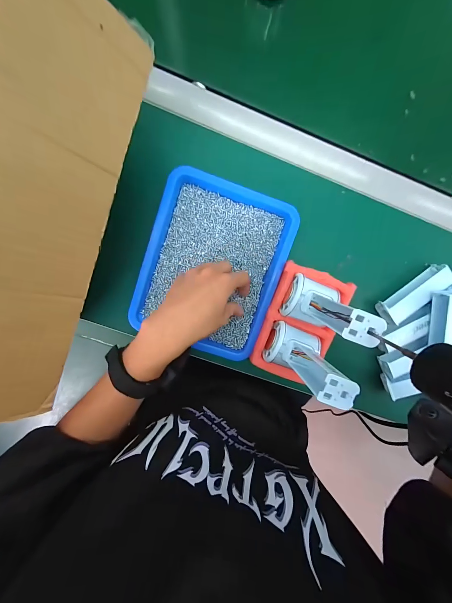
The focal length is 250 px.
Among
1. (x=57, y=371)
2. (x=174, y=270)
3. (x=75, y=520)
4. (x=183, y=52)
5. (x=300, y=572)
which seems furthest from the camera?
(x=183, y=52)

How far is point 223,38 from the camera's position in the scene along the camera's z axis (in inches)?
28.49

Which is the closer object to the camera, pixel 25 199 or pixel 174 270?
pixel 25 199

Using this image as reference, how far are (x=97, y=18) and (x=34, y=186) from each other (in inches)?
5.32

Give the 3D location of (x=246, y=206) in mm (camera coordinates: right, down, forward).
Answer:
(27, -125, 330)

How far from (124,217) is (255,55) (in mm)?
751

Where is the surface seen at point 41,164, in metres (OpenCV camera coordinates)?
(-0.141, -0.104, 0.192)

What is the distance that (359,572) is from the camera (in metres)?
0.207

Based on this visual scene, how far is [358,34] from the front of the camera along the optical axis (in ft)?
2.108

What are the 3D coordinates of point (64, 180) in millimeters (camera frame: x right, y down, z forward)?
(-133, -100, 207)

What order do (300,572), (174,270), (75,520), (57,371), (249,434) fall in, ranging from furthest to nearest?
(249,434)
(174,270)
(57,371)
(300,572)
(75,520)

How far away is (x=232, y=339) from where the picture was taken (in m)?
0.352

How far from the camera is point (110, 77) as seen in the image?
207mm

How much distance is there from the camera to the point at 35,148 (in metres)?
0.186

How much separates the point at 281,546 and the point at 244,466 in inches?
3.40

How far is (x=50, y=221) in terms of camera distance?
0.207 m

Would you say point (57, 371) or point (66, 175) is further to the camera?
point (57, 371)

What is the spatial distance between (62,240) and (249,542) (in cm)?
30.7

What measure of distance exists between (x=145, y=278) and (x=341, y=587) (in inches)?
13.60

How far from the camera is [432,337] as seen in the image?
34.4 cm

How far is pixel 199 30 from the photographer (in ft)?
2.322

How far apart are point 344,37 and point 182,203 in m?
0.764

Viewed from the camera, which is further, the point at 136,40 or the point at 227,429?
the point at 227,429
